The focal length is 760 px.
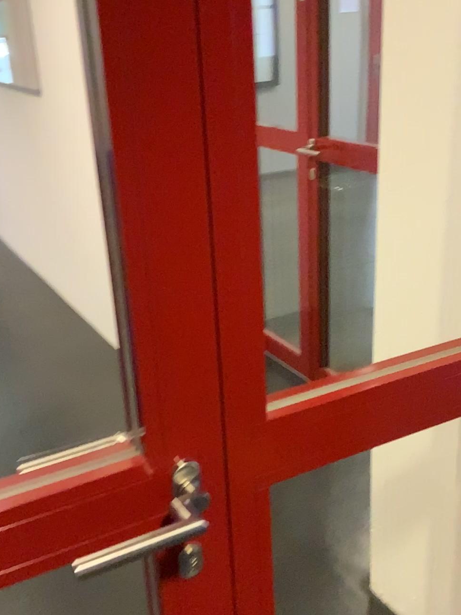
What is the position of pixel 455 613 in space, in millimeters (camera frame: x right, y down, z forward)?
(503, 684, 1660)

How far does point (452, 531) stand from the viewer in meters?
1.72

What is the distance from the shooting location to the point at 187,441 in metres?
0.84

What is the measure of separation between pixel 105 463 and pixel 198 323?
0.18 metres

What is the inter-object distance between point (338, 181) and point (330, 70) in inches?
17.5

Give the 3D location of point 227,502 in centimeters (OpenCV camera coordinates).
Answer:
(0, 23, 88)

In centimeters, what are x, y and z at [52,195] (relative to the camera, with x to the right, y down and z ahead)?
(-98, -62, 426)

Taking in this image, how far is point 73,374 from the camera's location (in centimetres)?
363

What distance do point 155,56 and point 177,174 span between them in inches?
4.2

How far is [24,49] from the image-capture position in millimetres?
4154

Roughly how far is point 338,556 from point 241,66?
187 cm

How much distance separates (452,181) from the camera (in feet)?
4.75

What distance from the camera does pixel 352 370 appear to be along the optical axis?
968 millimetres

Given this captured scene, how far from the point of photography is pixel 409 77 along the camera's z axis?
5.05 feet

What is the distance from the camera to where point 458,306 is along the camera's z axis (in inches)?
57.6

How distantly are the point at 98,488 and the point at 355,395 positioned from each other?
1.08 ft

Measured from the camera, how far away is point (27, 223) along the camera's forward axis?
4754 millimetres

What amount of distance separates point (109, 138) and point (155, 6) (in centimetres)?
12
